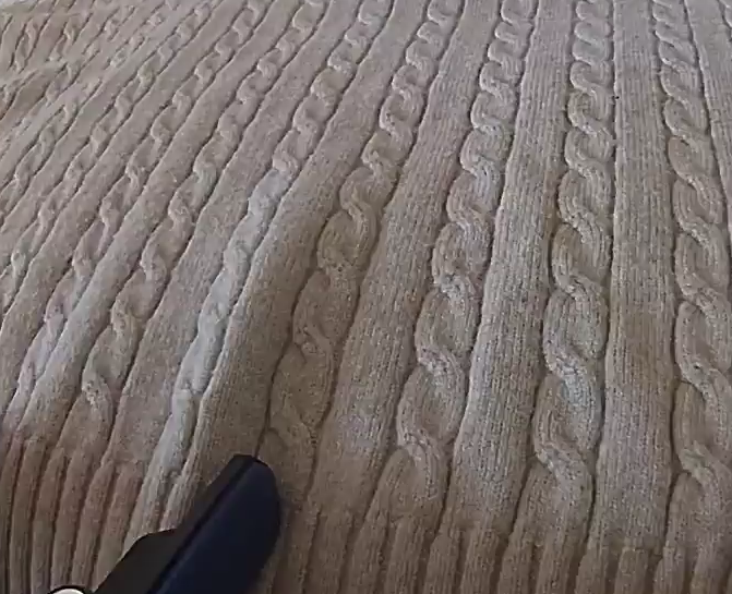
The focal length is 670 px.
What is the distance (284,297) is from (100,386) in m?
0.047

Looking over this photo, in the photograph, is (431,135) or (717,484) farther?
(431,135)

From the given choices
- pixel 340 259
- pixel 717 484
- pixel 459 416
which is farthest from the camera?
pixel 340 259

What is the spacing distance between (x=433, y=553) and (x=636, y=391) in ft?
0.151

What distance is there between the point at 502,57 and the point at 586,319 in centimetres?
10.4

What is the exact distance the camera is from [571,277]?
0.131 m

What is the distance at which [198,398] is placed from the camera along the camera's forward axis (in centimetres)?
13.2

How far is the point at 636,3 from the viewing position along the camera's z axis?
0.210m

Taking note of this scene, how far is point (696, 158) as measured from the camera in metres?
0.146

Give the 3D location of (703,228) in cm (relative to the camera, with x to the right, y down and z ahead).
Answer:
(7.2, -1.5, 13.1)

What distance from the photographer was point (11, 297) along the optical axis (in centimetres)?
16.8

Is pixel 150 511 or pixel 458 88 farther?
pixel 458 88

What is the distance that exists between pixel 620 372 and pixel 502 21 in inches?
5.87

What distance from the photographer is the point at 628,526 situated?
99 millimetres

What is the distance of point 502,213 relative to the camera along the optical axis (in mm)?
147

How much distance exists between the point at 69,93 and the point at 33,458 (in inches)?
6.33

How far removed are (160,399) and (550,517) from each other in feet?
0.263

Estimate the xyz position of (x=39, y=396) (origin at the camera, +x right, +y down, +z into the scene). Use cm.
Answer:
(-7.8, 2.3, 14.3)

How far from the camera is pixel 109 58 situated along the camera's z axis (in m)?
0.261

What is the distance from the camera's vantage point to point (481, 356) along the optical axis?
0.412 feet

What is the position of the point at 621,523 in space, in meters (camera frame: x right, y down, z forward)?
(0.040, 0.038, 0.100)

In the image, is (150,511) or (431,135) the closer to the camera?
(150,511)

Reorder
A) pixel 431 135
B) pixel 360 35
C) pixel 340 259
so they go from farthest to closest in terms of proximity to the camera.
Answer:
pixel 360 35 > pixel 431 135 > pixel 340 259
